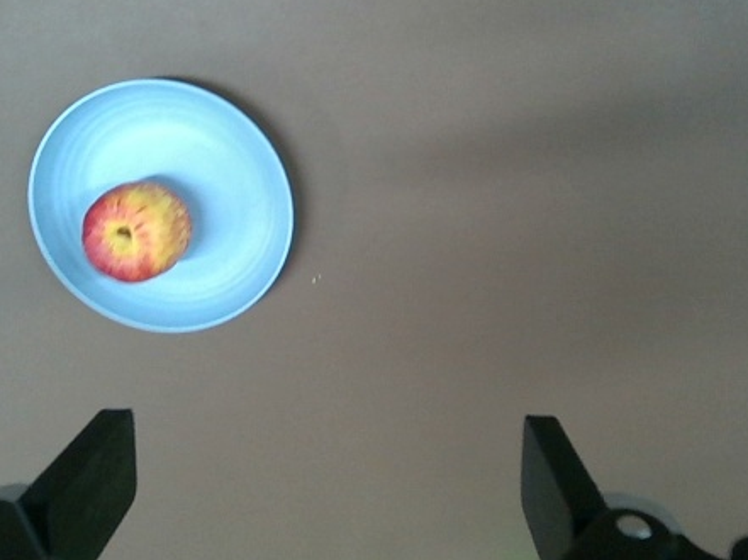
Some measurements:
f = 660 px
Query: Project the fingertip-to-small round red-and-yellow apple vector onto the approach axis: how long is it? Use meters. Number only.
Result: 0.295
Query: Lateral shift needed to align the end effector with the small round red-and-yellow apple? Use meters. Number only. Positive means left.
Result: +0.153
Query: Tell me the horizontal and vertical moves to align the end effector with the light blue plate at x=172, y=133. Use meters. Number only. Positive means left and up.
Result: [+0.141, +0.086]
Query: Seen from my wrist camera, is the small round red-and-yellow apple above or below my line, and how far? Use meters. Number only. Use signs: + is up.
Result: +0.021
